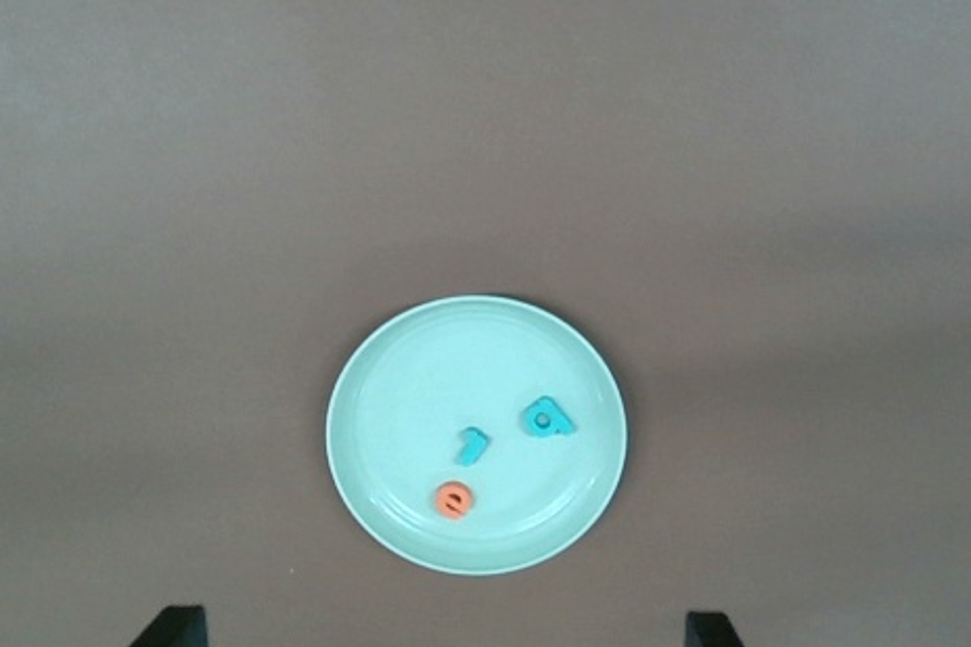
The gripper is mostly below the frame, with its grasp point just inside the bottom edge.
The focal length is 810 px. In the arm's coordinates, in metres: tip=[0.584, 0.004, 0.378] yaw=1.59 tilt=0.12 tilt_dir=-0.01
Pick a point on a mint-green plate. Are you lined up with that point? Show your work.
Mint-green plate: at (457, 363)
Where the gripper would land: (486, 296)
Gap right in the picture ≈ -0.021 m
Gap up in the picture ≈ -0.049 m
Picture right, in the arm's axes = (cos(yaw), sin(yaw)) = (cos(1.59), sin(1.59)) = (-0.019, 1.000)
Picture up, in the arm's axes = (-sin(yaw), cos(yaw)) = (-1.000, -0.019)
Move = gap right × picture right + gap up × picture up = -0.021 × (-0.019, 1.000) + (-0.049) × (-1.000, -0.019) = (0.049, -0.020) m
Goal = tip + move = (0.584, 0.004) + (0.049, -0.020) = (0.633, -0.016) m
Length of the move = √(0.049² + (-0.020)²) = 0.053 m
Lined up (within 0.02 m)? 0.053 ≥ 0.02, so no
